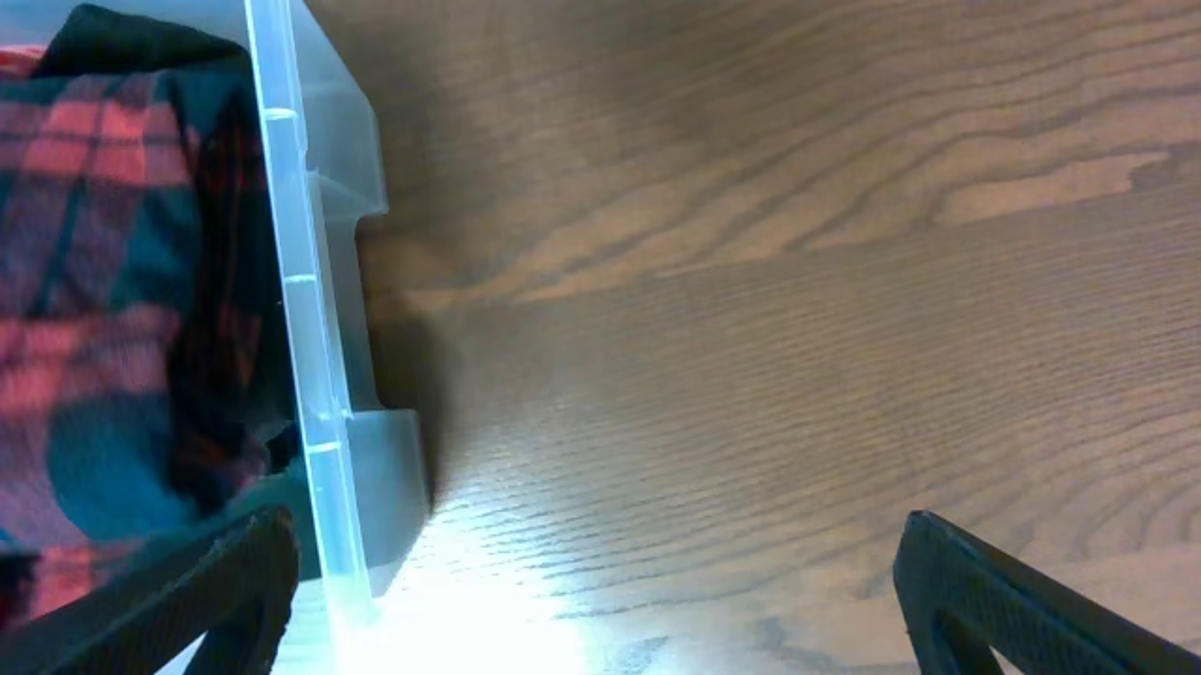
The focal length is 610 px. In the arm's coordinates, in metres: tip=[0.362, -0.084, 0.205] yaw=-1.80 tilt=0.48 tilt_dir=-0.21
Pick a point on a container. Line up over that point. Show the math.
Container: at (368, 497)
Where the gripper would land: (600, 426)
Offset right in the picture ≈ -0.075 m
Offset up in the picture ≈ -0.013 m
Picture right, in the arm's axes = (cos(yaw), sin(yaw)) = (cos(-1.80), sin(-1.80)) = (-0.227, -0.974)
Picture up, in the arm's axes = (-sin(yaw), cos(yaw)) = (0.974, -0.227)
Move = offset right * picture right + offset up * picture up = -0.075 * (-0.227, -0.974) + (-0.013) * (0.974, -0.227) = (0.004, 0.076) m
Goal = tip + move = (0.362, -0.084) + (0.004, 0.076) = (0.366, -0.008) m
Distance to move = sqrt(0.004^2 + 0.076^2) = 0.076 m
Lined up to begin with (within 0.02 m)? 0.076 >= 0.02, so no
